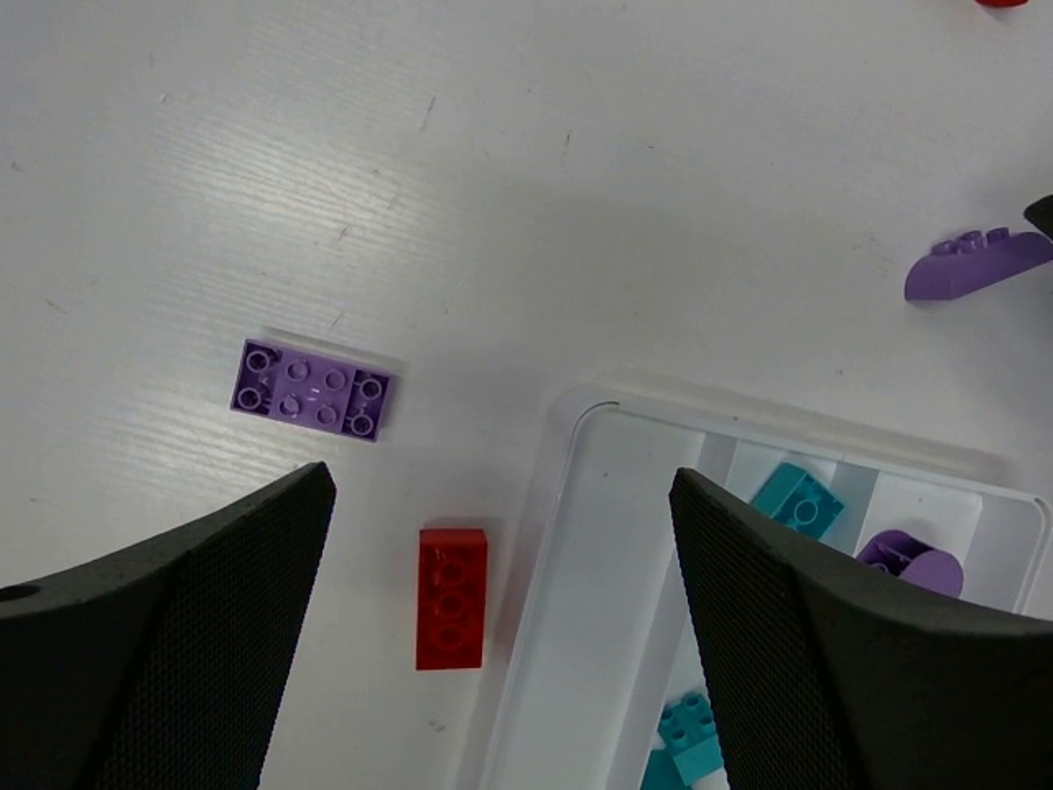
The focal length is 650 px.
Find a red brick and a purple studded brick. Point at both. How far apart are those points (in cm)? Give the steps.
Red brick: pixel (451, 598), depth: about 30.4 cm
Purple studded brick: pixel (313, 390), depth: about 28.0 cm
Gap across the image: about 11.3 cm
Depth gap = 30.4 - 28.0 = 2.4 cm
Total distance = sqrt(gap across the image^2 + depth gap^2) = sqrt(11.3^2 + 2.4^2) = 11.6 cm
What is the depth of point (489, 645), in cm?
32.6
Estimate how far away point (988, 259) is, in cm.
30.7
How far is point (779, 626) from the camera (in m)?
0.087
